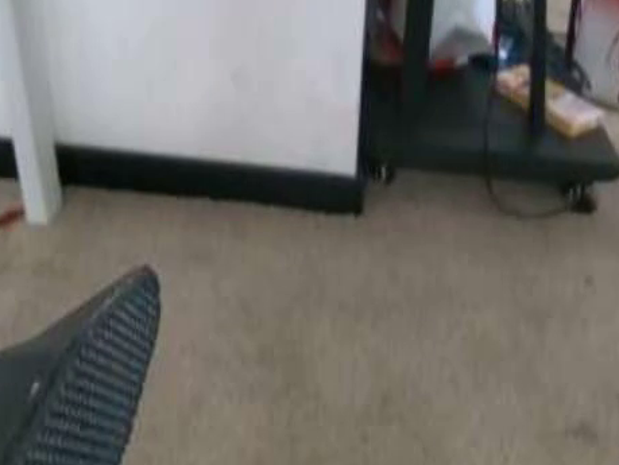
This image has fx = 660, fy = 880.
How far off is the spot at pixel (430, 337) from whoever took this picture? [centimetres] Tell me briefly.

Roughly 78.5 centimetres.

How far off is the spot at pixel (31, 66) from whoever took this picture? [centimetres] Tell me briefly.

Roughly 84.5 centimetres.

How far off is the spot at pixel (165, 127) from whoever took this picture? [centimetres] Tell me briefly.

Roughly 94.0 centimetres.

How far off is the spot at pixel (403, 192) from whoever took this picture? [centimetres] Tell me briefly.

Roughly 102.4 centimetres.

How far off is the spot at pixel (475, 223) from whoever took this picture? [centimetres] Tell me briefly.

Roughly 97.2 centimetres.

